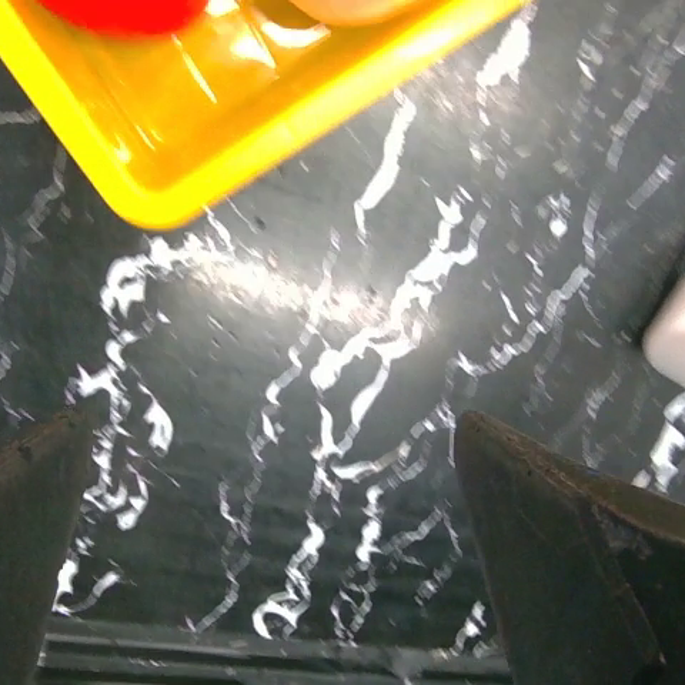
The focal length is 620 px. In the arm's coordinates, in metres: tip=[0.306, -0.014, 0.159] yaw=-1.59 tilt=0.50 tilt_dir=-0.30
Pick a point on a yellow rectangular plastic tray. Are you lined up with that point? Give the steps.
Yellow rectangular plastic tray: at (183, 110)
Where the gripper would land: (228, 264)
Gap right in the image ~ -0.016 m
Gap up in the image ~ 0.066 m
Image right, in the arm's axes = (cos(yaw), sin(yaw)) = (cos(-1.59), sin(-1.59)) = (-0.019, -1.000)
Image up, in the arm's axes = (-sin(yaw), cos(yaw)) = (1.000, -0.019)
Move = gap right * image right + gap up * image up = -0.016 * (-0.019, -1.000) + 0.066 * (1.000, -0.019) = (0.066, 0.015) m
Target = tip + move = (0.306, -0.014) + (0.066, 0.015) = (0.372, 0.001) m
Length of the move = sqrt(0.066**2 + 0.015**2) = 0.068 m
Lined up (within 0.02 m)? 0.068 >= 0.02, so no
